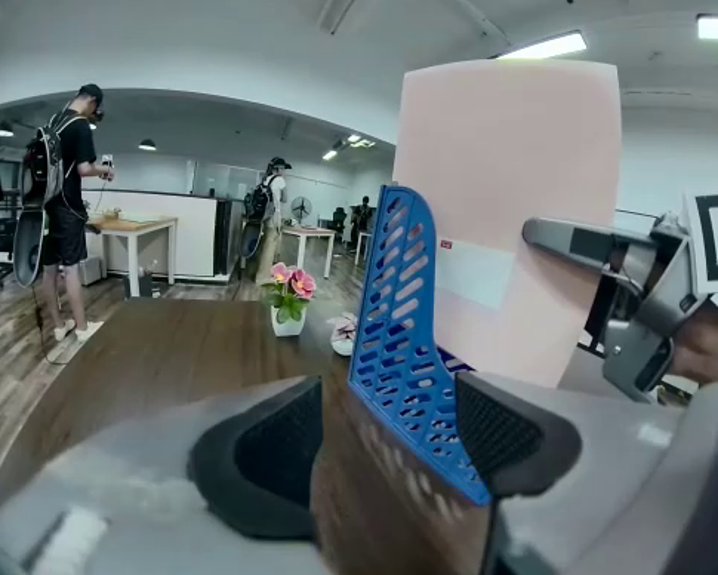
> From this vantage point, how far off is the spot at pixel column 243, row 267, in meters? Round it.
3.20 m
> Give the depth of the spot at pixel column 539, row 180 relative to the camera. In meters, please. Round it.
0.15 m
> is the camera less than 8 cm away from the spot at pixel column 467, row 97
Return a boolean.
false
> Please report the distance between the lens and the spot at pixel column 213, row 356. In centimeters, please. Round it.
36 cm
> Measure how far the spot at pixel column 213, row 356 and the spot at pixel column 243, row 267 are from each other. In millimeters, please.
3225 mm
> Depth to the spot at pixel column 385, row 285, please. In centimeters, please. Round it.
27 cm
